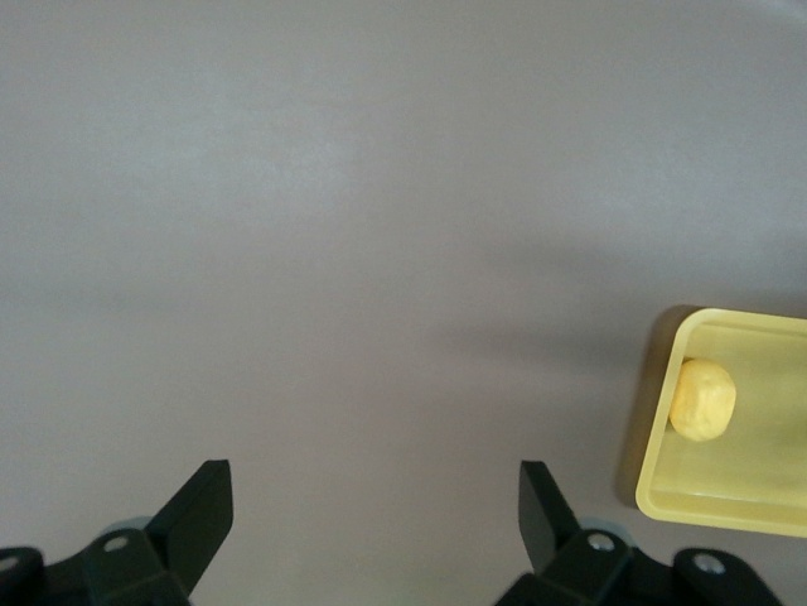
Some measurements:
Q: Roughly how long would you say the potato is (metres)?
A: 0.089
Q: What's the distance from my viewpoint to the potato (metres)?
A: 0.524
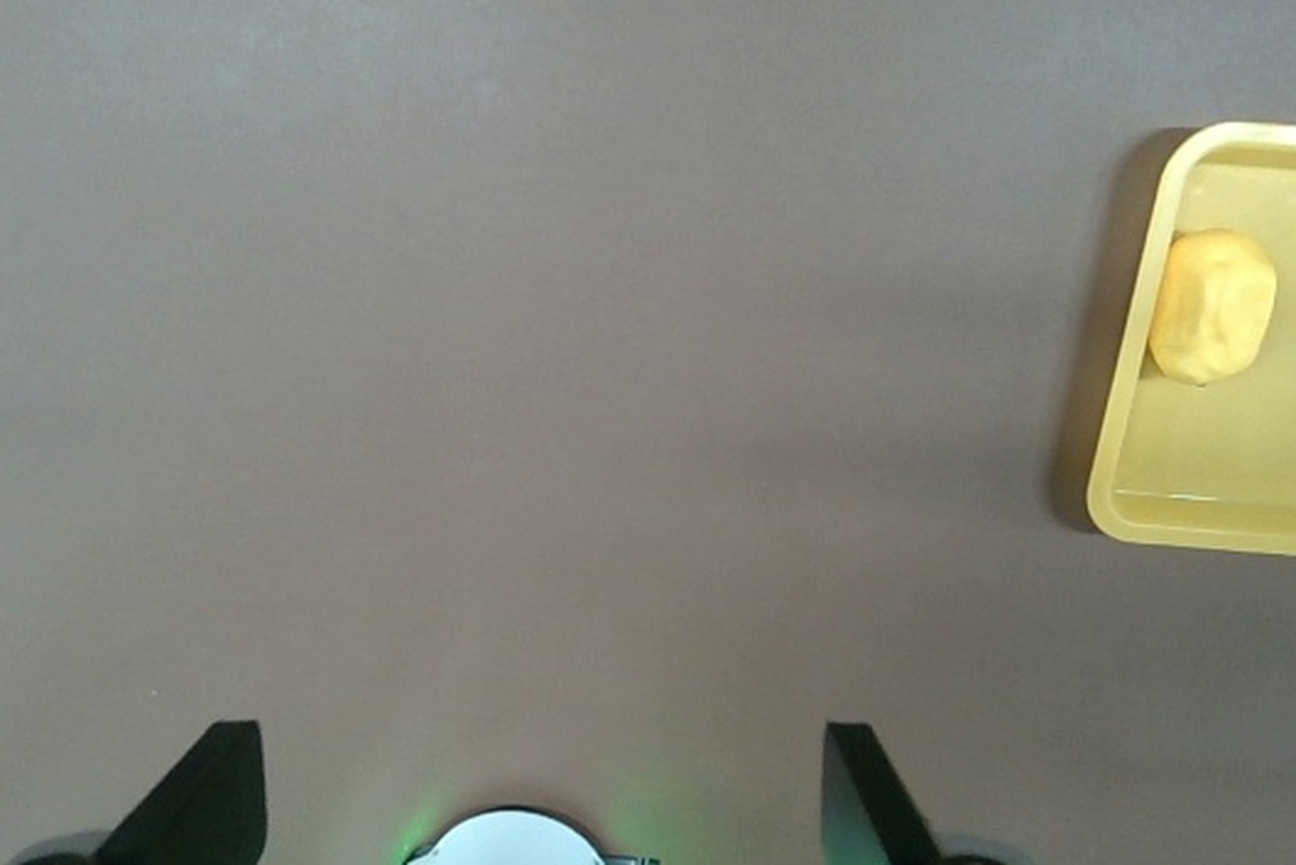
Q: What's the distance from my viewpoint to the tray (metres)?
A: 0.619
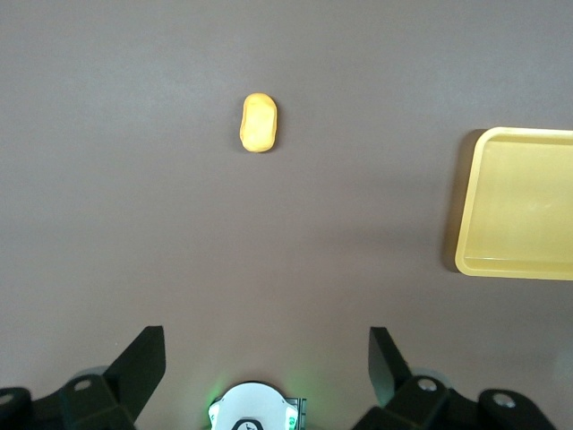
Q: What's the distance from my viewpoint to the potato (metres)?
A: 0.554
